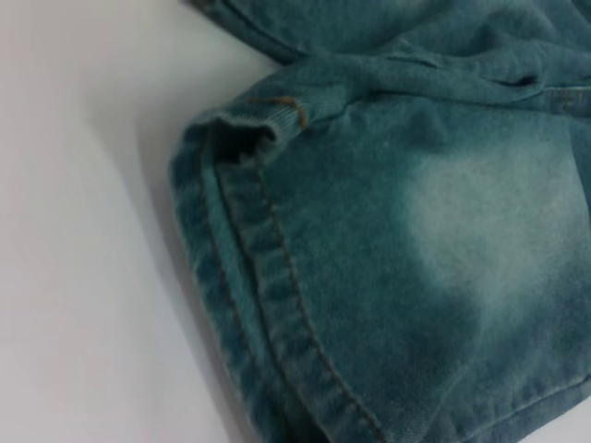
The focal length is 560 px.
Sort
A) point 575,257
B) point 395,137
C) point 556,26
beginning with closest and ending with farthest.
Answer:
point 395,137 → point 575,257 → point 556,26

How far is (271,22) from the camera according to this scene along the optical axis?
21.6 centimetres

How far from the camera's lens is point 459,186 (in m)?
0.283

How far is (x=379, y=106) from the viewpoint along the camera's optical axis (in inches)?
8.79

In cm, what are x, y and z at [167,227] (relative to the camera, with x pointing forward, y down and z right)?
(17.5, 0.1, -3.8)

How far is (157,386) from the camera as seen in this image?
164 mm

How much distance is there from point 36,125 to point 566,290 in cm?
30.4

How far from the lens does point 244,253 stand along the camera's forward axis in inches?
7.47

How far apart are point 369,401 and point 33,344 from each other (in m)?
0.119

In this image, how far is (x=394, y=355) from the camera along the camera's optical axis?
0.736 feet

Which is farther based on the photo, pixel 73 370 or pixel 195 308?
pixel 195 308

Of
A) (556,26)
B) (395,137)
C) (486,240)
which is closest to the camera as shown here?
(395,137)

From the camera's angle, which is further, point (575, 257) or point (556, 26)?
point (556, 26)

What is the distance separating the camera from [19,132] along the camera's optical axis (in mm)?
152

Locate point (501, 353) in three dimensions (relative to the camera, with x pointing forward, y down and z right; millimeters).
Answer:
(285, 65, 106)

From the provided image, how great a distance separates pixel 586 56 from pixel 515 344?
0.246 metres

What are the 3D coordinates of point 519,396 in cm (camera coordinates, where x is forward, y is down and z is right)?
(29.0, 8.8, 11.7)

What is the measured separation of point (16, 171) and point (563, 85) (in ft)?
1.240

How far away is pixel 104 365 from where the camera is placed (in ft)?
0.508

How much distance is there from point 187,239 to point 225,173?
27 mm

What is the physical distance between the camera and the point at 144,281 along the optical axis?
167 millimetres

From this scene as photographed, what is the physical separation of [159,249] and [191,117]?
1.85 inches

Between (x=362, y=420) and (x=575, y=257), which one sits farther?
(x=575, y=257)
